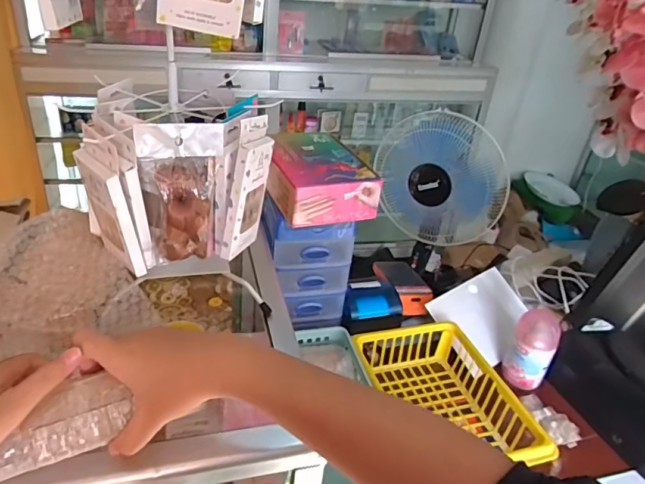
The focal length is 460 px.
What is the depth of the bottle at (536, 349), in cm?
80.0
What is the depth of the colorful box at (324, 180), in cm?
75.1
